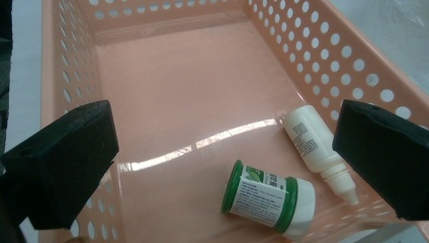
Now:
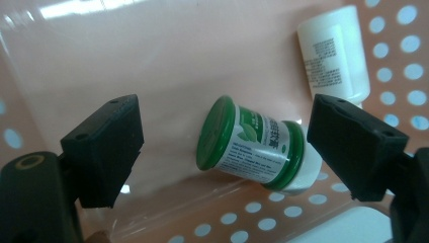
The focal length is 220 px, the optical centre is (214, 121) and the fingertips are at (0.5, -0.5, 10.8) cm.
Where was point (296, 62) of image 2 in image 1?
[289, 145]
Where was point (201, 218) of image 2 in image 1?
out of view
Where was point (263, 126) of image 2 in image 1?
[264, 174]
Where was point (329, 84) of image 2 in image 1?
[311, 150]
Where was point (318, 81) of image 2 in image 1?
[304, 151]
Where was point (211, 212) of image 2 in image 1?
out of view
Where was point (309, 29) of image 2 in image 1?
[287, 120]
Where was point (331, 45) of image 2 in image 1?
[302, 126]
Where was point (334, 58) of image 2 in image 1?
[307, 133]
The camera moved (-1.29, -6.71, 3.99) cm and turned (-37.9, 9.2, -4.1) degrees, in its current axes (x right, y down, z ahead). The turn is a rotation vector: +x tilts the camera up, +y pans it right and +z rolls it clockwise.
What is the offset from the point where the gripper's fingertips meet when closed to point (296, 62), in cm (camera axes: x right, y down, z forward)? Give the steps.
Match in image 1: (289, 145)
Lens distortion: small
Corrected for the turn = (289, 145) rotated by (37.9, -9.2, 4.1) degrees = (262, -7)
Shift in y = -7 − 62 = -69 px
Pixels from centre = -7 − 121 = -128 px
Depth = (focal length × move down − pixels from centre × move ahead) / shift = (220 × (-6.71) − (-128) × 3.99) / (-69) = (-1476.2 − (-510.72)) / (-69) = -965.48 / (-69) = 14.0 cm
Right of the camera = (x − centre x) × depth / focal length = (296 − 214) × 14.0 / 220 = 5.2 cm
Down from the camera = (y − centre y) × depth / focal length = (62 − 121) × 14.0 / 220 = -3.8 cm
From the fingertips = (right, down, depth) − fingertips = (5.2, -3.8, 14.0) − (0.5, -0.5, 10.8) = (4.7, -3.3, 3.2) cm
Would closing now pinch that exact spot? no
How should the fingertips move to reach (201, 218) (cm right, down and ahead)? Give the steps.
Match in image 1: out of view, so can't triangulate
Estimated depth ≈ 12.6 cm
Right of the camera = (x − centre x) × depth / focal length = (201 − 214) × 12.6 / 220 = -0.7 cm
Down from the camera = (y − centre y) × depth / focal length = (218 − 121) × 12.6 / 220 = 5.6 cm
From the fingertips = (right, down, depth) − fingertips = (-0.7, 5.6, 12.6) − (0.5, -0.5, 10.8) = (-1.2, 6.1, 1.8) cm
Would closing now pinch that exact spot? no
